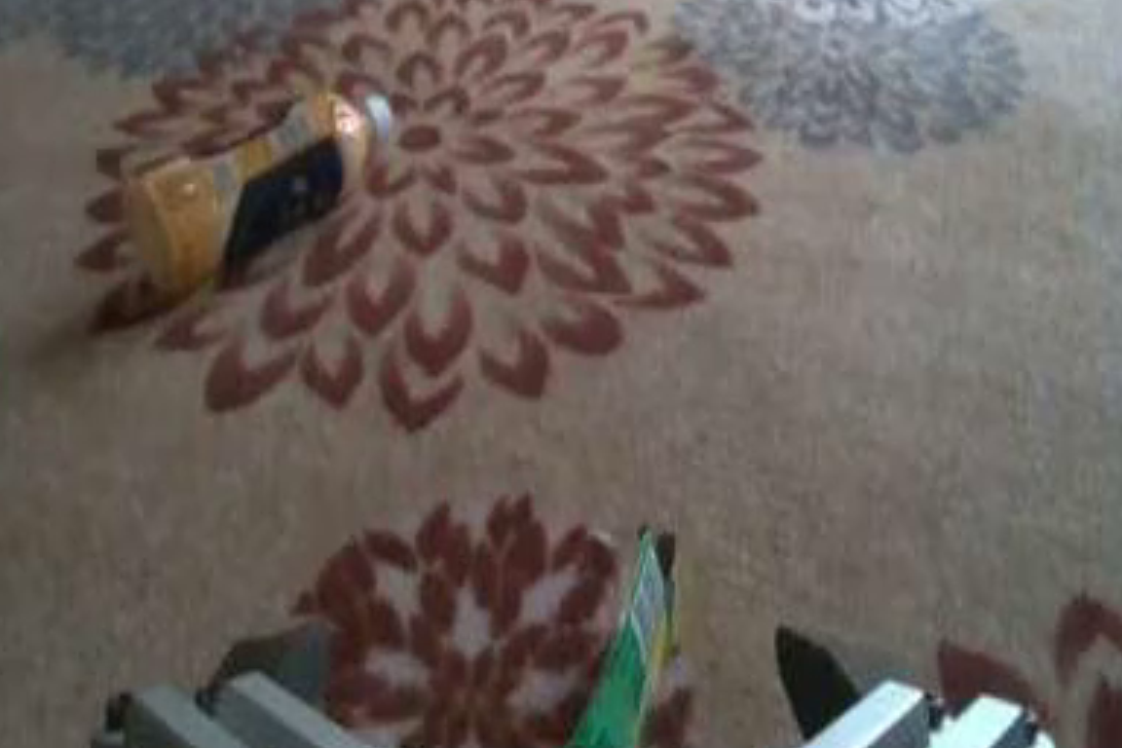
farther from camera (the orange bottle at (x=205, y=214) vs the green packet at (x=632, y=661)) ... The orange bottle.
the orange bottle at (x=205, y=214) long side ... 21.5 centimetres.
